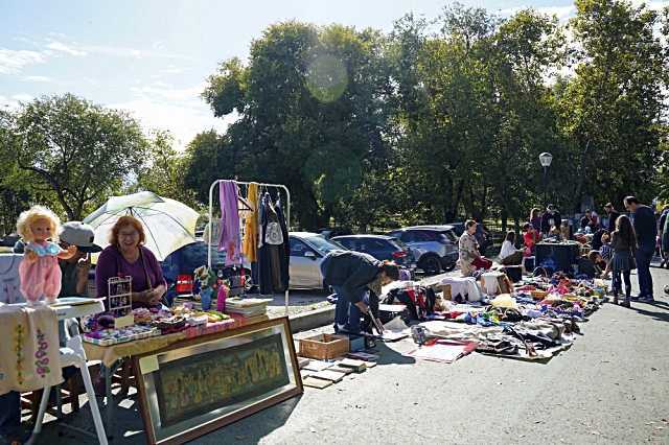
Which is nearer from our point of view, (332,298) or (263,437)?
(263,437)

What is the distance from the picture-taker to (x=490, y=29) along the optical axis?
120 feet

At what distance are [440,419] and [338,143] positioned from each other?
25188 millimetres

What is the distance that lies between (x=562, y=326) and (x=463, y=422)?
452 centimetres

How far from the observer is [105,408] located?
583 centimetres

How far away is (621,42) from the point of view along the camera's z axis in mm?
31156

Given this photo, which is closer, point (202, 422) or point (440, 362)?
point (202, 422)

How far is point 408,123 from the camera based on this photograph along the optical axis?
34500 mm

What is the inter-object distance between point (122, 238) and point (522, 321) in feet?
23.8

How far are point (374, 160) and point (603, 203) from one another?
22.6 m

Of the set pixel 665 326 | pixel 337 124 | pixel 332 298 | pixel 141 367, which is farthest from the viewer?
pixel 337 124

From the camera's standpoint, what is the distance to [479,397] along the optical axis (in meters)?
6.20

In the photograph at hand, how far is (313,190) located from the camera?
31.0 metres

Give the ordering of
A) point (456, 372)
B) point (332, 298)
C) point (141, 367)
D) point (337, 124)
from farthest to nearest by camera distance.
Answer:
point (337, 124) → point (332, 298) → point (456, 372) → point (141, 367)

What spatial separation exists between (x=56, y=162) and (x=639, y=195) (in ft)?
130

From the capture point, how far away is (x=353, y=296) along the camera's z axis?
8.76m

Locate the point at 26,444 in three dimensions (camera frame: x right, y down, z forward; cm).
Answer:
(-259, 187, 476)

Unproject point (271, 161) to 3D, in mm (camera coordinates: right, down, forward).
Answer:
(-3451, -3337, 30906)

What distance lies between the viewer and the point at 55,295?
434cm

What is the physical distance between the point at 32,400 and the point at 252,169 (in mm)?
25513

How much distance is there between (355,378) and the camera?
7.00 m

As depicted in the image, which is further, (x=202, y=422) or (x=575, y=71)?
(x=575, y=71)

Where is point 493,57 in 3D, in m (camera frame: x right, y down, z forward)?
(9.49, -9.80, 33.72)
